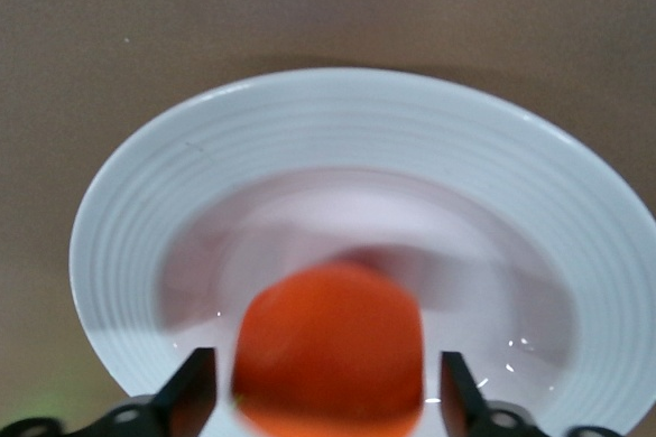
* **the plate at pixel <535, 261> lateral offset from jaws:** 6.9 cm to the right
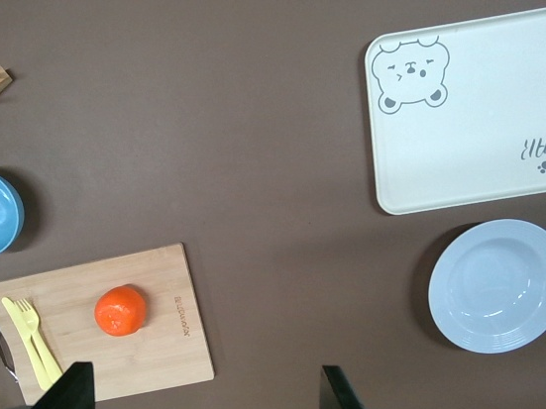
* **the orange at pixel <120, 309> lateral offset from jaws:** 15.4 cm to the left
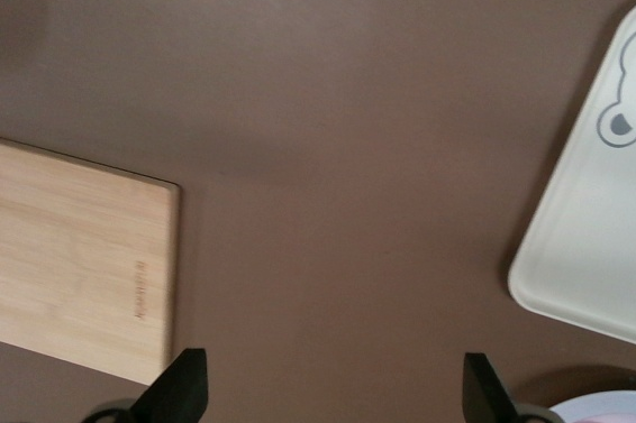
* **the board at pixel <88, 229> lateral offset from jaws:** 26.2 cm to the left
